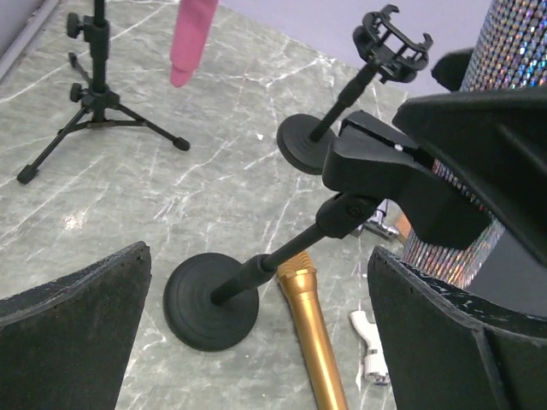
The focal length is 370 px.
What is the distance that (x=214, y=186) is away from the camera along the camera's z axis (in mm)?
496

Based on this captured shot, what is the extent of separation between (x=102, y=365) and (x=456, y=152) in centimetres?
13.6

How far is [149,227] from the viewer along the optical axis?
0.436 meters

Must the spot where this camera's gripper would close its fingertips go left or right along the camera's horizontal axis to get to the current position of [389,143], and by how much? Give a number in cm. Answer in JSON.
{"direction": "right", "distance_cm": 6.2}

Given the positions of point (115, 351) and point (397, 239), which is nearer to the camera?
point (115, 351)

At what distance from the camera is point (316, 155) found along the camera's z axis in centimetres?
57.5

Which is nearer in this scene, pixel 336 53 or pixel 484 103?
pixel 484 103

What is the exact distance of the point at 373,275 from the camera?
0.138 metres

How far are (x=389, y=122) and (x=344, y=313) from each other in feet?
1.322

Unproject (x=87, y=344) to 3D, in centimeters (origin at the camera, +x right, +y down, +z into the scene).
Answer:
(-5.0, 3.8, 9.8)

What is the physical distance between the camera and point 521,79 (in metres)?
0.117

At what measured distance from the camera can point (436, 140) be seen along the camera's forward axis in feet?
0.444

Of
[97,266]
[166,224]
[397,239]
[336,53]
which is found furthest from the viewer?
[336,53]

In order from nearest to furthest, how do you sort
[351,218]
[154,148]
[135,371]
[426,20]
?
[351,218] < [135,371] < [154,148] < [426,20]

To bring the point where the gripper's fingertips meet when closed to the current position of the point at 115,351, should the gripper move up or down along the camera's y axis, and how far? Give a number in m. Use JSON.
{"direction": "down", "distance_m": 0.028}

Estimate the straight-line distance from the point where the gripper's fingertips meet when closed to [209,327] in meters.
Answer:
0.280

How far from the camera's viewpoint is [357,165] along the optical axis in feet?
0.560

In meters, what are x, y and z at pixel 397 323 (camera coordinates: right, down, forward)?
(0.038, 0.036, 0.111)

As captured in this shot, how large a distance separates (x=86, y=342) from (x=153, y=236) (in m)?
0.348

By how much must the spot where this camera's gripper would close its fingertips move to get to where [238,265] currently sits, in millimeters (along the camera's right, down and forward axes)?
(-37, 54, 296)

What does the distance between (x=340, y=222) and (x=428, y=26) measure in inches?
24.50

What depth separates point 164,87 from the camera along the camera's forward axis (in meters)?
0.539

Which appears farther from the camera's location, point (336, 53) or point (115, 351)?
point (336, 53)

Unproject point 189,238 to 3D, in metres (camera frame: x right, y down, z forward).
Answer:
(-0.102, 0.041, 0.450)

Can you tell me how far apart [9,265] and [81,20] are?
0.809 feet

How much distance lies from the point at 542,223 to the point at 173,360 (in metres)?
0.360

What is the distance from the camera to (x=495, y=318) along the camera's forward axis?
0.250ft
